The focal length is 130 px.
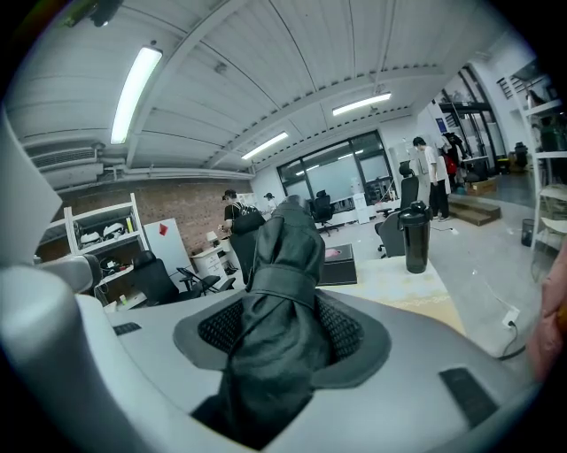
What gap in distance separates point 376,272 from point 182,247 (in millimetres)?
2548

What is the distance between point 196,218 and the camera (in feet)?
9.480

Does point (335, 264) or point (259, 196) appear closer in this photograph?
point (335, 264)

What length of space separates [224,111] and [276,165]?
2911mm

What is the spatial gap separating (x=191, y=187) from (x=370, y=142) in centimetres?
521.8

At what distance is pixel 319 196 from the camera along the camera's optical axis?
385.9 centimetres

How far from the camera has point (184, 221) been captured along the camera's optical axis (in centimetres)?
263.2

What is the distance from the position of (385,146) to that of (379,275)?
4.500 meters

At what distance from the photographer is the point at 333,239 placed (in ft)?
10.367

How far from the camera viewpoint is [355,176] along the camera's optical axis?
3.733m

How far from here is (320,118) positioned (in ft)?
8.826

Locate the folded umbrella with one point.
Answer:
(288,257)

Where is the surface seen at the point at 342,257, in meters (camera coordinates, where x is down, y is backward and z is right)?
(0.104, -0.400, 0.190)

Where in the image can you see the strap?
(280, 287)

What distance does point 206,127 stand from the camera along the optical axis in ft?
6.366

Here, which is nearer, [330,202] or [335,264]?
[335,264]

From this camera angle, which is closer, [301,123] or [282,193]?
[301,123]

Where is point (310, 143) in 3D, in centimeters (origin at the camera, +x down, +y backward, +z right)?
(-256.7, -378.4, 87.4)

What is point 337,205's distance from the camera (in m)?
4.149
